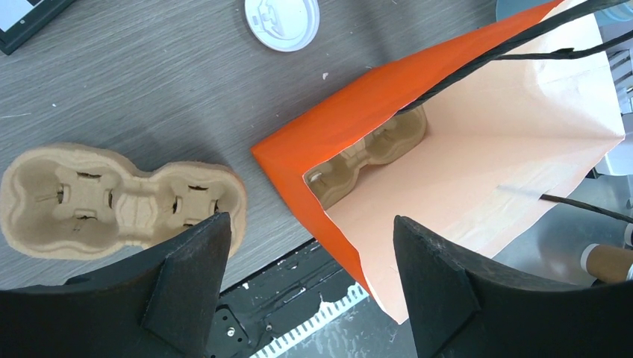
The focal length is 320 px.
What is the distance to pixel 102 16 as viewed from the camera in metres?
0.341

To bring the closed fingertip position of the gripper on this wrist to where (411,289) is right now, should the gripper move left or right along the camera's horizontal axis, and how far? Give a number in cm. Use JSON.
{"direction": "right", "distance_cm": 3.8}

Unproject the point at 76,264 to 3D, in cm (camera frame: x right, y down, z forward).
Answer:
(-27.9, 9.7, 37.1)

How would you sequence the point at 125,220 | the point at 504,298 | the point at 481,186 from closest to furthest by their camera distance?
the point at 504,298, the point at 481,186, the point at 125,220

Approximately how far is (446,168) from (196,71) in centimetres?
30.1

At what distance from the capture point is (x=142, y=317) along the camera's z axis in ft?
0.243

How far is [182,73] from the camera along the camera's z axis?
14.72 inches

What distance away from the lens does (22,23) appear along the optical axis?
0.306 m

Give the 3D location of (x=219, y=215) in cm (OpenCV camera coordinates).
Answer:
(-4.1, 1.5, 13.7)

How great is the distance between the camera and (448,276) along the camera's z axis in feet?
0.285

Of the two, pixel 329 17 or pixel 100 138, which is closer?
pixel 100 138

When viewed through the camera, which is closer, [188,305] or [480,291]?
[480,291]

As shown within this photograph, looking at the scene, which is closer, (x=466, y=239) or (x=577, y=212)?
(x=466, y=239)

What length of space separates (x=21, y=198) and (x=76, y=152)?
63 mm

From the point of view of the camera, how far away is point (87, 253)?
12.10 inches

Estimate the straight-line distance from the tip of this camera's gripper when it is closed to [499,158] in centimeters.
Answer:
22.4

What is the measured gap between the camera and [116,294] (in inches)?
2.52

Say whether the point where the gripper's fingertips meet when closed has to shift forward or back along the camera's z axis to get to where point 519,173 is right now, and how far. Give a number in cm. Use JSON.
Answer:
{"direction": "forward", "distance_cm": 10.9}

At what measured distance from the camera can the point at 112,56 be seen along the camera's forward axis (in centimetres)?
34.9

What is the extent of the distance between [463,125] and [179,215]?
33.7 cm

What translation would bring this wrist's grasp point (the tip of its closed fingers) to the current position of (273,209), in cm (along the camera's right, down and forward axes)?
(-5.5, 2.1, 28.4)

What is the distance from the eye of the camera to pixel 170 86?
37.2cm

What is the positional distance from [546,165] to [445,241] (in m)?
0.198

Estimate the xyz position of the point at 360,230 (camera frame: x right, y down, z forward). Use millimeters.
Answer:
(44, 48, 316)

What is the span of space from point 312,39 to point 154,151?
0.234m

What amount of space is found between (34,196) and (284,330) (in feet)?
1.116

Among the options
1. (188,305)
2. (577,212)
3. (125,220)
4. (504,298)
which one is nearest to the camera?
(504,298)
